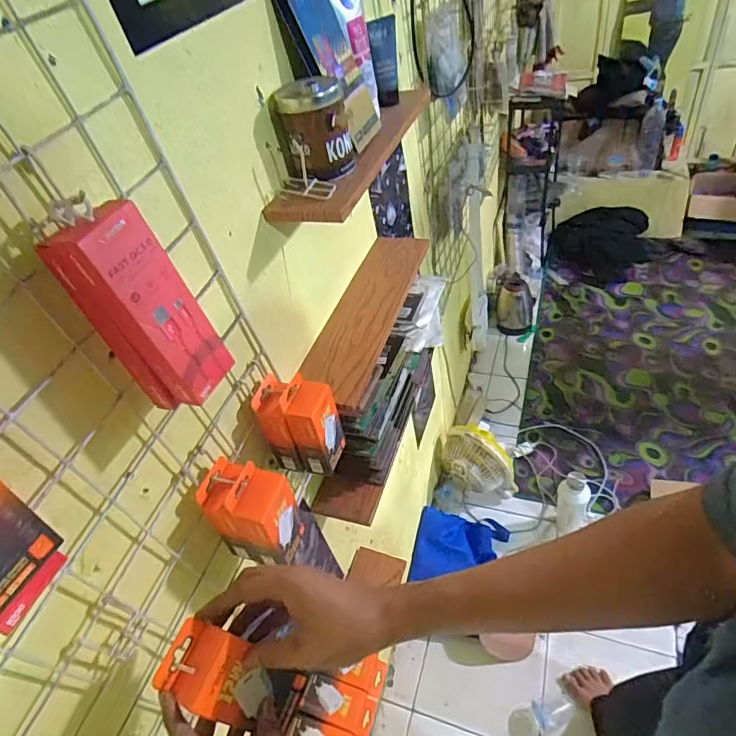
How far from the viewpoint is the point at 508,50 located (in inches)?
69.30

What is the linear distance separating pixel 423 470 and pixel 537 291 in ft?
3.855

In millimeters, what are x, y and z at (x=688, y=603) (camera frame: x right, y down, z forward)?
(218, 160, 333)

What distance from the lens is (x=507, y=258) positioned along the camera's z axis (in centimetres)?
230.0

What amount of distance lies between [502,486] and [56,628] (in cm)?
130.6

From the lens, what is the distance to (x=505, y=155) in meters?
2.129

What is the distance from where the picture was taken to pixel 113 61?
0.363 metres

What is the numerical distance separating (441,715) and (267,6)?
1420 millimetres

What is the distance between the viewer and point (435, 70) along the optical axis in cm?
101.1

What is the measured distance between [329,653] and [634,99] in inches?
106.89

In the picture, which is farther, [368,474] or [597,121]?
[597,121]

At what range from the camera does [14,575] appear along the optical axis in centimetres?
25.8

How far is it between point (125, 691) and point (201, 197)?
46.4 cm

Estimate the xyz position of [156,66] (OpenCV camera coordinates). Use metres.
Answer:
(-0.172, -0.246, 0.399)

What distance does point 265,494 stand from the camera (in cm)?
49.8

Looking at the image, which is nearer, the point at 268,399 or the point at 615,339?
the point at 268,399

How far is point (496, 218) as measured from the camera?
2160mm

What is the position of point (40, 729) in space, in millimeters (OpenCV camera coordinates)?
(-249, 275, 372)

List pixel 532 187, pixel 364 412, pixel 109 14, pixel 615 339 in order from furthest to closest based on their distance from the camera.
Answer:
pixel 532 187 → pixel 615 339 → pixel 364 412 → pixel 109 14

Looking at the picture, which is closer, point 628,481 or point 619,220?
point 628,481

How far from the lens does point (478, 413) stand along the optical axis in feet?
5.938

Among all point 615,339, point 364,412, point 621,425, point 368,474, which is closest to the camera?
point 364,412

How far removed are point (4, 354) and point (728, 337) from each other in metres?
2.254
